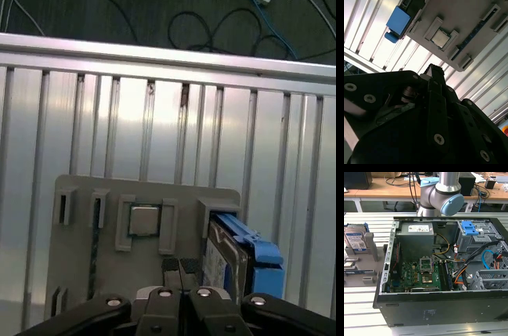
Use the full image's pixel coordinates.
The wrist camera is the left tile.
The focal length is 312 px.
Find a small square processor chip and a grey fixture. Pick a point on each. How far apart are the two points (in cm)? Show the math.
Small square processor chip: pixel (143, 221), depth ≈ 33.6 cm
Grey fixture: pixel (79, 250), depth ≈ 34.2 cm
Gap in the image plane ≈ 7.9 cm
Depth gap = 34.2 - 33.6 = 0.6 cm
Straight-line distance = sqrt(gap in the image plane^2 + depth gap^2) = sqrt(7.9^2 + 0.6^2) = 7.9 cm
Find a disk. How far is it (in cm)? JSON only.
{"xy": [218, 260], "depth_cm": 26.8}
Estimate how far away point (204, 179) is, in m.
0.357
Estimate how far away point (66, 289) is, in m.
0.337
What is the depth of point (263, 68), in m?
0.358
